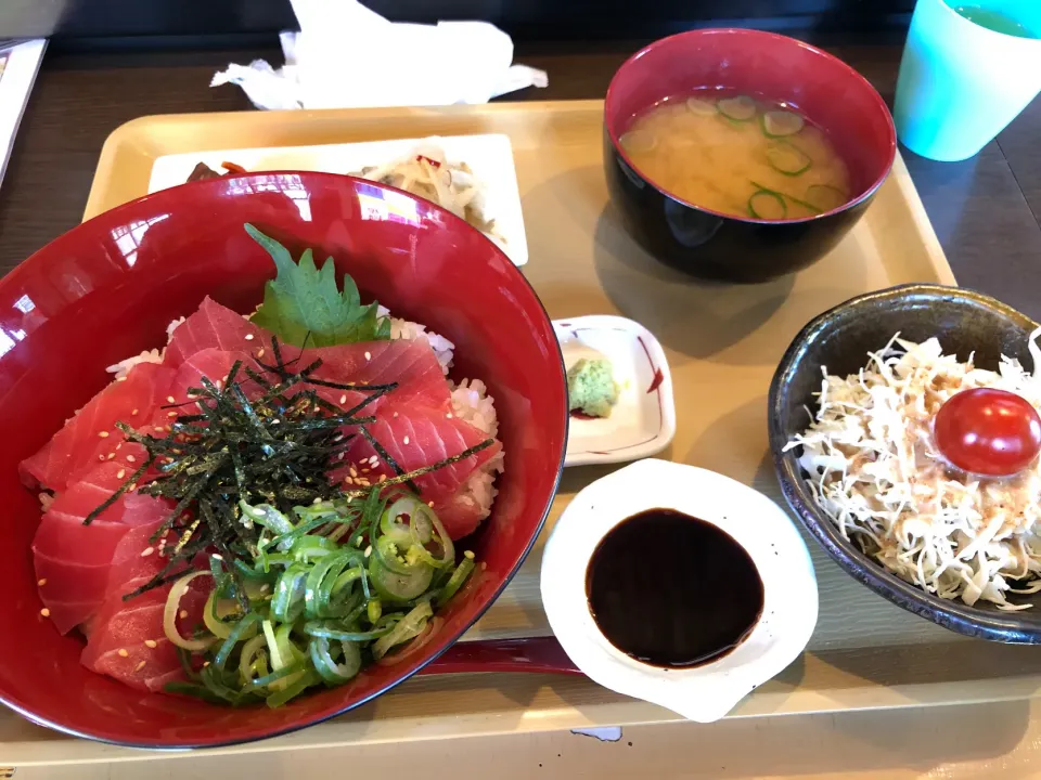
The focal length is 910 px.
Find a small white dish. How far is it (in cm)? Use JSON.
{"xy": [373, 154], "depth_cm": 40.1}
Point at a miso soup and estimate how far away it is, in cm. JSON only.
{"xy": [737, 157], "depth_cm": 37.8}
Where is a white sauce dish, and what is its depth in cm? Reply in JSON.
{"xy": [741, 531], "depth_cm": 30.2}
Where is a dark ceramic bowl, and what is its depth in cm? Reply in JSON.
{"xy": [754, 77], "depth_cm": 38.3}
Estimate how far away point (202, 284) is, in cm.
31.3
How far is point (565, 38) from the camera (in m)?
0.473
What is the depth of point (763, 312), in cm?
37.5
